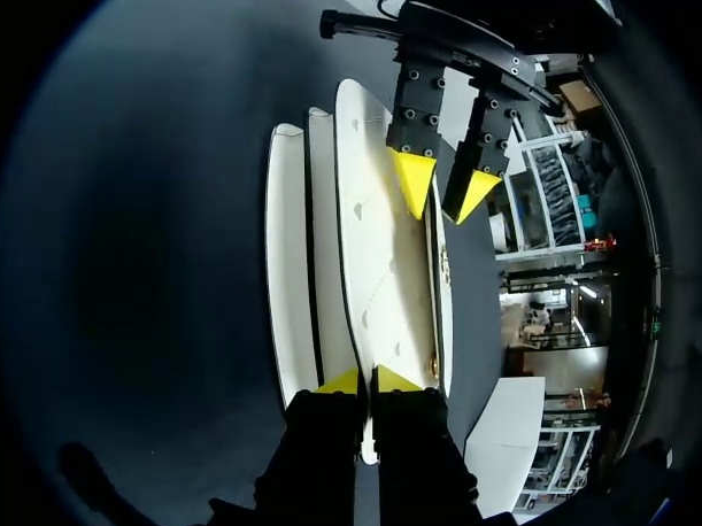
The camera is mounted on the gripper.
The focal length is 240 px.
I want to know how far the spot at pixel [478, 400] is from the camera.
a: 38.9 centimetres
b: 25.3 centimetres
Answer: a: 38.9 centimetres
Give the depth of the spot at pixel [526, 347] relative to the camera.
a: 464.2 centimetres
b: 171.7 centimetres
c: 282.3 centimetres
d: 763.3 centimetres
Answer: c: 282.3 centimetres
How far away does the spot at pixel [462, 268] sit from the point where this was shot?
a: 36.5 centimetres
b: 58.2 centimetres
Answer: a: 36.5 centimetres
In this picture, how far from the camera is the spot at pixel [255, 213]?
a: 24.8 centimetres
b: 13.4 centimetres
c: 46.1 centimetres
d: 7.2 centimetres
Answer: b: 13.4 centimetres
What distance is the spot at pixel [233, 271] from the camera at?
a: 12.0 centimetres
b: 6.4 centimetres
c: 22.6 centimetres
d: 3.4 centimetres
Answer: a: 12.0 centimetres
